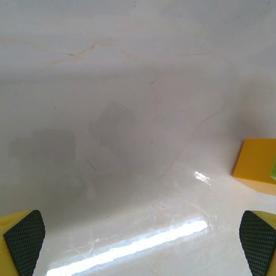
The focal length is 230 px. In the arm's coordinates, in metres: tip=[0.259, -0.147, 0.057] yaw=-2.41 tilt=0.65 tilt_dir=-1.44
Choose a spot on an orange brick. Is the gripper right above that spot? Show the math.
Orange brick: at (257, 165)
Spot straight below the gripper: (113, 202)
Gap right in the image ~ 0.092 m
Gap up in the image ~ 0.018 m
Image right, in the arm's axes = (cos(yaw), sin(yaw)) = (cos(-2.41), sin(-2.41)) = (-0.744, -0.668)
Image up, in the arm's axes = (-sin(yaw), cos(yaw)) = (0.668, -0.744)
Move = gap right * image right + gap up * image up = 0.092 * (-0.744, -0.668) + 0.018 * (0.668, -0.744) = (-0.056, -0.075) m
Target = tip + move = (0.259, -0.147) + (-0.056, -0.075) = (0.203, -0.222) m
Distance to move = sqrt((-0.056)**2 + (-0.075)**2) = 0.094 m
Lined up (within 0.02 m)? 0.094 >= 0.02, so no
